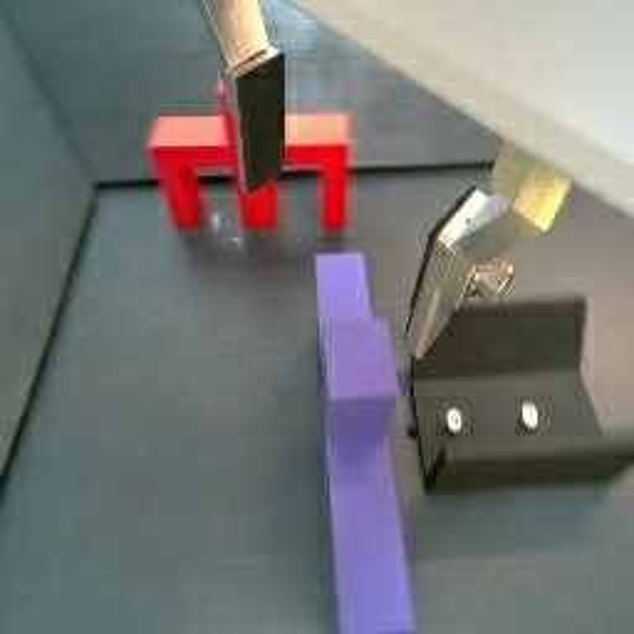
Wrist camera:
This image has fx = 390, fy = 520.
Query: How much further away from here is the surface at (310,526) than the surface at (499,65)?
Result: 177 millimetres
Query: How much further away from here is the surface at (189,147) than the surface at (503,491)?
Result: 57 millimetres
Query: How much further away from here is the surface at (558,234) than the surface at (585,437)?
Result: 130 millimetres
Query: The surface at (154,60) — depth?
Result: 355 millimetres
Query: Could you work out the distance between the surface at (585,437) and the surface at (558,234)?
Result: 180 millimetres
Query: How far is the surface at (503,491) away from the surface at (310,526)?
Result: 123 millimetres
